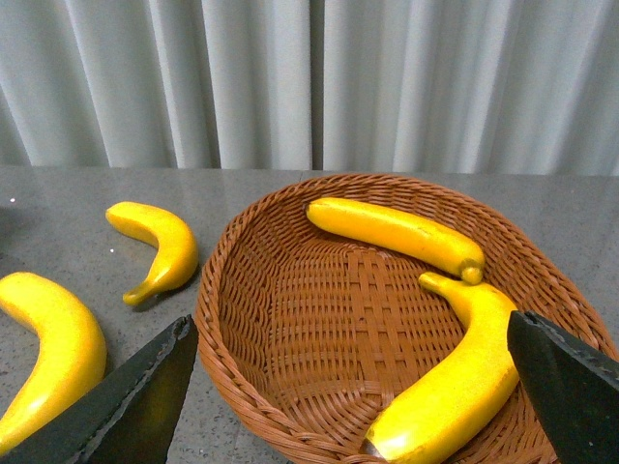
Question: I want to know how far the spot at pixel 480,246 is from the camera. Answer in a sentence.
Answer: The spot at pixel 480,246 sits 35.1 centimeters from the camera.

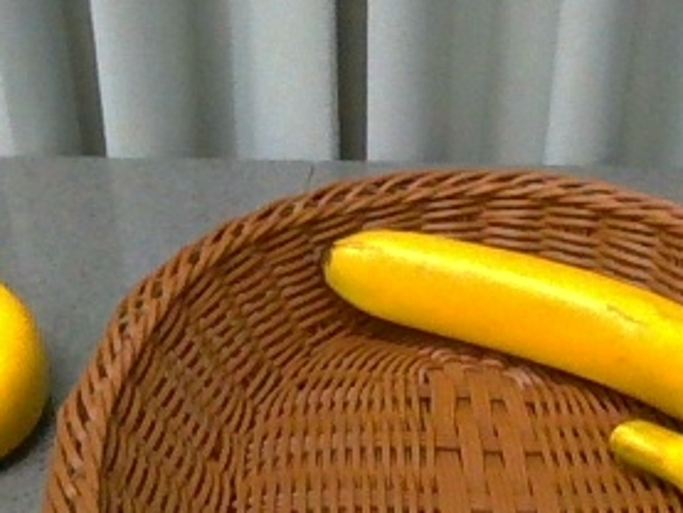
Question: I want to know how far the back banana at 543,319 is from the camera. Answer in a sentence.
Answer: The back banana at 543,319 sits 37.1 centimeters from the camera.

